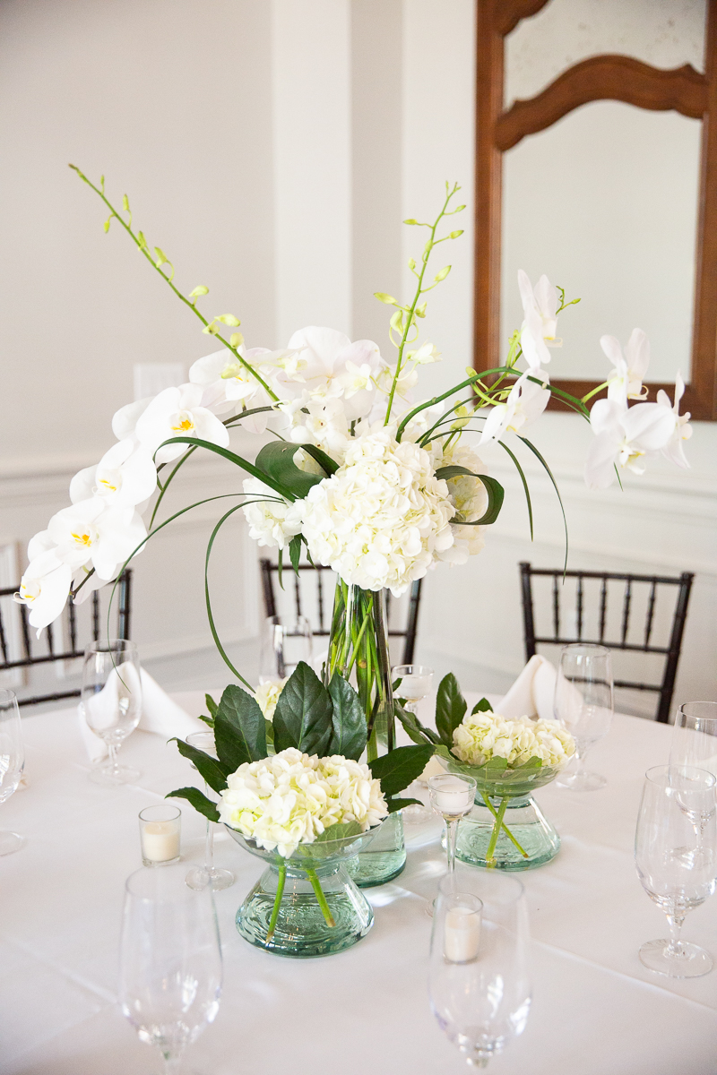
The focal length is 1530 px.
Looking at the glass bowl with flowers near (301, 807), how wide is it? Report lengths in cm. 23 centimeters.
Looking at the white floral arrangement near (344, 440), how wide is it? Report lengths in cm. 62 centimeters.
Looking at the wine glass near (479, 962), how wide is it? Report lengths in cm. 7 centimeters.
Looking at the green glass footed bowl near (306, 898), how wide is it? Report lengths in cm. 15 centimeters.
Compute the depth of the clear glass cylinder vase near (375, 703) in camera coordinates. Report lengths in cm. 155 centimeters.
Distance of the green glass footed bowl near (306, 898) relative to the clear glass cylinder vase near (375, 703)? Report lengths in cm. 21 centimeters.
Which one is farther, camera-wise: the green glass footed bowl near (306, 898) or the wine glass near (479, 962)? The green glass footed bowl.
